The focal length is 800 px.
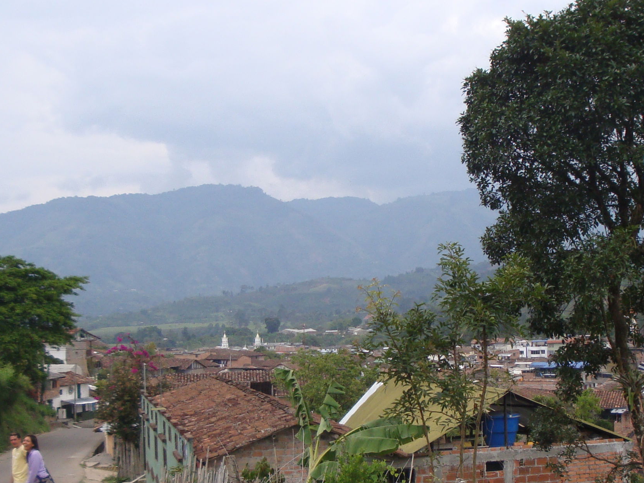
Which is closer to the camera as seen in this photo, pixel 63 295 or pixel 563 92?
pixel 563 92

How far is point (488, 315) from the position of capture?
912 centimetres

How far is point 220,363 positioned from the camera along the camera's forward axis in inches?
2695

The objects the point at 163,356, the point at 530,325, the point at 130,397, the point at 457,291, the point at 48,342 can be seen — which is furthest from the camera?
the point at 163,356

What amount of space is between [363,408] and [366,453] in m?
3.74

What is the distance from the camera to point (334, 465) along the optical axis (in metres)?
11.9

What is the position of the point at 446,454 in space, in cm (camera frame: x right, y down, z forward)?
(218, 371, 1344)

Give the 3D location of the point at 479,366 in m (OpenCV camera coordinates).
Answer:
(2.10, 1.66, 10.27)

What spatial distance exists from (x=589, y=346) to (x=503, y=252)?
204 centimetres

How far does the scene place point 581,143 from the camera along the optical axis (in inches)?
463

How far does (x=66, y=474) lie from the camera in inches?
1241

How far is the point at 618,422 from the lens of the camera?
42.9 m

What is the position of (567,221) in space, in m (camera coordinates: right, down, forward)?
(3.79, -0.29, 12.00)

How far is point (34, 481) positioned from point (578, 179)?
917 cm

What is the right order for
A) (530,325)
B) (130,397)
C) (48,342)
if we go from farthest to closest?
(48,342)
(130,397)
(530,325)

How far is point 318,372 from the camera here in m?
24.0

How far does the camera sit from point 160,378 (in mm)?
39067

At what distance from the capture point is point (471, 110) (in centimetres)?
1344

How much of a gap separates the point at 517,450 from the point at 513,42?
6.96 meters

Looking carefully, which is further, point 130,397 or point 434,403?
point 130,397

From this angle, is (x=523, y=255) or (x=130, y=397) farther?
(x=130, y=397)

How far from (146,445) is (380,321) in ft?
77.3

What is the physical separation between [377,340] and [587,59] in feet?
18.4
